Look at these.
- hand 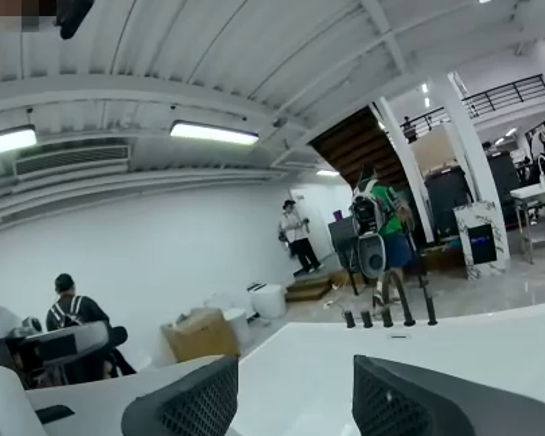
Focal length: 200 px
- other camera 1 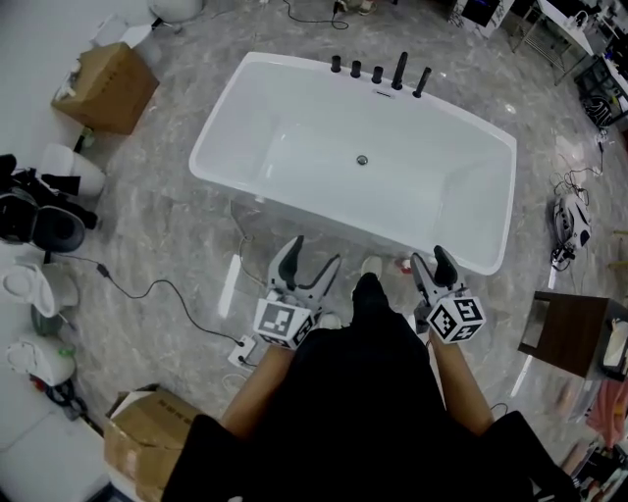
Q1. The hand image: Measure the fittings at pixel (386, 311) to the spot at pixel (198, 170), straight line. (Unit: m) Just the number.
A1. 3.12

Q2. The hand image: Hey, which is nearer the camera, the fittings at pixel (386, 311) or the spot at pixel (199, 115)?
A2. fittings at pixel (386, 311)

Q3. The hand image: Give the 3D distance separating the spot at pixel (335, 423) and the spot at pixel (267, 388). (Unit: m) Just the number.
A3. 0.36

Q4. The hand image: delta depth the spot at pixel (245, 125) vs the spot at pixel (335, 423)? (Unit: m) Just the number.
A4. 2.66

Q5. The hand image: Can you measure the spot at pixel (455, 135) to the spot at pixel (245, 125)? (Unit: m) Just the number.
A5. 3.69

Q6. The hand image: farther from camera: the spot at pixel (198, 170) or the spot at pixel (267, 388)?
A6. spot at pixel (198, 170)

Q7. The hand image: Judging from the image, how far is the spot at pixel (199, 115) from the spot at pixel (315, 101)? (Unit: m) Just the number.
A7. 1.70

